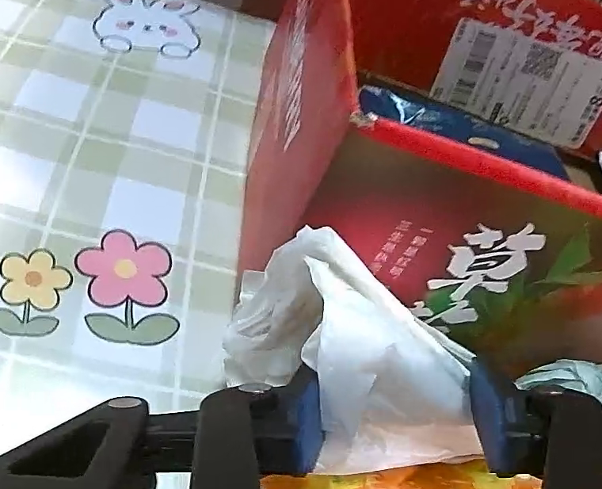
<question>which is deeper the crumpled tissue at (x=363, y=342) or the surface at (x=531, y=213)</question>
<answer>The surface at (x=531, y=213).</answer>
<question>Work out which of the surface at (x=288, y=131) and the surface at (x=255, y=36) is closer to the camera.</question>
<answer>The surface at (x=288, y=131).</answer>
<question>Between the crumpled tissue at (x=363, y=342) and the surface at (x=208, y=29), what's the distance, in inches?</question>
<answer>11.9 in.</answer>
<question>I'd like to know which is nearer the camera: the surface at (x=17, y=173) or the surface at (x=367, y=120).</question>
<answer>The surface at (x=367, y=120).</answer>
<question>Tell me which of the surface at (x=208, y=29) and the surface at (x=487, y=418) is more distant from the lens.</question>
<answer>The surface at (x=208, y=29).</answer>
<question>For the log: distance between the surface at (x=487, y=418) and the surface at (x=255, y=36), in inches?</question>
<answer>13.2 in.</answer>
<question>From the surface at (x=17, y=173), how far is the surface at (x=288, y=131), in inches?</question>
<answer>5.1 in.</answer>
